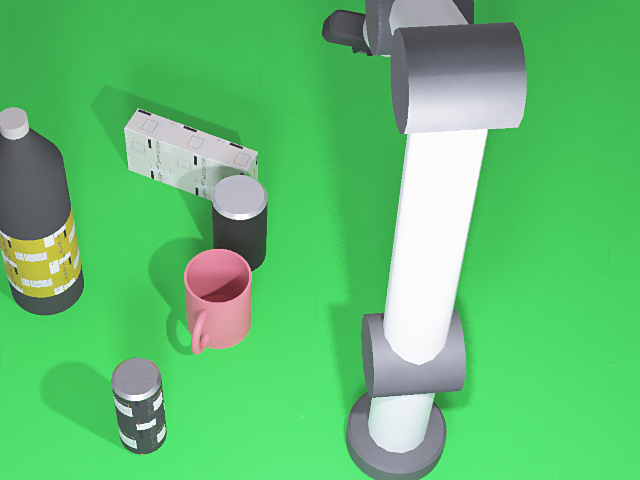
> Can you estimate how far the box @ (x=184, y=154) is from the mug @ (x=218, y=285)? Round it.
0.2 m.
> Between the bottle @ (x=36, y=220) and the surface at (x=254, y=230), what's the distance? Round it.
0.3 m.
> What is the depth value of the box @ (x=184, y=154)? Round it.
1.7 m.
> For this photo, is the mug @ (x=218, y=285) or the surface at (x=394, y=53) closer to the camera?
The surface at (x=394, y=53).
> Which one is more in the foreground, the surface at (x=217, y=143) or the surface at (x=371, y=390)?
The surface at (x=371, y=390).
> What is the distance between the camera and the can @ (x=241, y=218)? Round it.
1.6 m.
> Now find how far the surface at (x=371, y=390) is from the can @ (x=241, y=218). Round it.
0.3 m.
> What's the as-the-crow-flies distance from the surface at (x=217, y=143) to the surface at (x=394, y=53)? Round it.
0.6 m.
